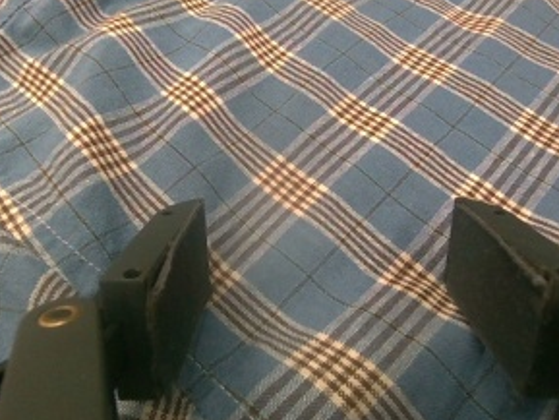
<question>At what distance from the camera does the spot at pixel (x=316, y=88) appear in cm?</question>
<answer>approx. 15.5 cm</answer>
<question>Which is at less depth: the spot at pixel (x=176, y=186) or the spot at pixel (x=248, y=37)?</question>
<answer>the spot at pixel (x=176, y=186)</answer>
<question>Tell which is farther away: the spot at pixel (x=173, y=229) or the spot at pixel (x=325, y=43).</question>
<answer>the spot at pixel (x=325, y=43)</answer>
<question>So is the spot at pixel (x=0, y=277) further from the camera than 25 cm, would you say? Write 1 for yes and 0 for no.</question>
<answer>0</answer>
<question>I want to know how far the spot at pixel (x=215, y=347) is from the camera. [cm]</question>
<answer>approx. 9.3 cm</answer>
